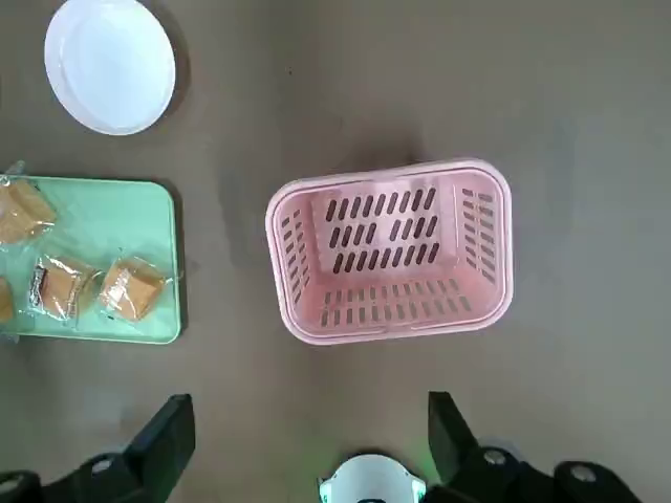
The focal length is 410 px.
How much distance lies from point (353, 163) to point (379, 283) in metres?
0.18

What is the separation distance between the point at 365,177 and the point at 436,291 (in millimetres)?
214

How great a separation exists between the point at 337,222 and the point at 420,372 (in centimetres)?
28.4

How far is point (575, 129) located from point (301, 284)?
43.6 cm

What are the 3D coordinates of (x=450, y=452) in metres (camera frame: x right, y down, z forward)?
(0.031, 0.054, 0.109)

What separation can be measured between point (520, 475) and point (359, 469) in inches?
26.60

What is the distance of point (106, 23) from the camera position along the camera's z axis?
55.6 cm

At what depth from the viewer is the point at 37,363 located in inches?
27.67

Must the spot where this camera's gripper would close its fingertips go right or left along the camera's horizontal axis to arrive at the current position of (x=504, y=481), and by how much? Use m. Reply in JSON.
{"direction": "right", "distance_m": 0.045}

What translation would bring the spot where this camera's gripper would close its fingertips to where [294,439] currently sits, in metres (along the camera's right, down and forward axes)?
(-0.067, 0.274, 0.557)

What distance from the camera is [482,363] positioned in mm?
657

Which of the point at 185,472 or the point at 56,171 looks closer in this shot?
the point at 56,171

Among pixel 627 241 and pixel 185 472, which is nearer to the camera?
pixel 627 241

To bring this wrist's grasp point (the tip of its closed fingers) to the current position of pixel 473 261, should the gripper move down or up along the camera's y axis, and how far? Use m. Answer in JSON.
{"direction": "up", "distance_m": 0.043}

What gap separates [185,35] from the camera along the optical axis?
0.56 meters

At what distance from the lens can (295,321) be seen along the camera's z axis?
49.6cm

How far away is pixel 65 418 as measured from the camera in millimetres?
727

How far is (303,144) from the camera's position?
58.7 centimetres

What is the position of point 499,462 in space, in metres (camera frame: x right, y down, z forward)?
(0.038, 0.049, 0.094)

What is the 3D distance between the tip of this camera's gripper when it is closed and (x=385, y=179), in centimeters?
33.7

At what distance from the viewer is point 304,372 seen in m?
0.68

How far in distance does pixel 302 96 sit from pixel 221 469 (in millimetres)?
660

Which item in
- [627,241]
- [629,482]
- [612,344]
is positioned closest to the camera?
[627,241]

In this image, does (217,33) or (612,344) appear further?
(612,344)

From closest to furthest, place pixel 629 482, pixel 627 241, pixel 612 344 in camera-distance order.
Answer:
pixel 627 241 < pixel 612 344 < pixel 629 482

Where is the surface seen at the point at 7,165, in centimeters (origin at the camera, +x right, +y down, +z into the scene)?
(-50.7, -13.6, 62.1)

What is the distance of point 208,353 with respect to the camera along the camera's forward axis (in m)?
0.68
